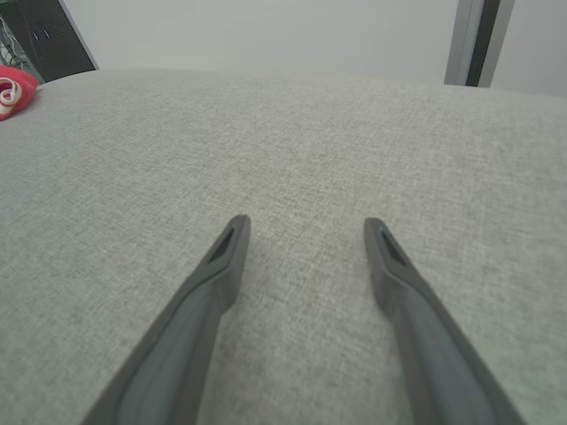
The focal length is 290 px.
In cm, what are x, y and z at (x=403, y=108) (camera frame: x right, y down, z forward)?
(7.5, -6.6, 17.5)

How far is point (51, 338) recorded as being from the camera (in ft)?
0.33

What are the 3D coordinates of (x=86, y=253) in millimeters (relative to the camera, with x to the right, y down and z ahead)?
(-83, 17, 128)

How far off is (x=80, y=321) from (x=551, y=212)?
0.574 feet

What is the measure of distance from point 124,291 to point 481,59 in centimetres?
54.9

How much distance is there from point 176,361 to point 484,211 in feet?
0.37

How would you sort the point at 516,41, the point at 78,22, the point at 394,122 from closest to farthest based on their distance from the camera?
1. the point at 394,122
2. the point at 516,41
3. the point at 78,22

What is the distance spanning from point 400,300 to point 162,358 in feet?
0.19

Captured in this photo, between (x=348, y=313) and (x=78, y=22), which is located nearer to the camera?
(x=348, y=313)

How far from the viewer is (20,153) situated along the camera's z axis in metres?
0.22

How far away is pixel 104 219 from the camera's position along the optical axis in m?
0.14

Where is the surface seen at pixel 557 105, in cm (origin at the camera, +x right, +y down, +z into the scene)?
(16.3, -6.4, 15.4)

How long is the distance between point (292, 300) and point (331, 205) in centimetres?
4.6

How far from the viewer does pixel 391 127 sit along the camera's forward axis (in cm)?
16.0

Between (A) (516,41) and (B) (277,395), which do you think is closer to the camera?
(B) (277,395)

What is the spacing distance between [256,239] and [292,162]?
0.05m

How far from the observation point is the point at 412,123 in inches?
6.32

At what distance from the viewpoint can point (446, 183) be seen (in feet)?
0.39

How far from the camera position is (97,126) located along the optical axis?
0.767ft

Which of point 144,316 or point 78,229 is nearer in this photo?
point 144,316

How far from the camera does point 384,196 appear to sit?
12.0 centimetres

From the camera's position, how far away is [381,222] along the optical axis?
0.10m

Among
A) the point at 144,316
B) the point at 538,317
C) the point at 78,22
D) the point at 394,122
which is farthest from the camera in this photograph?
the point at 78,22
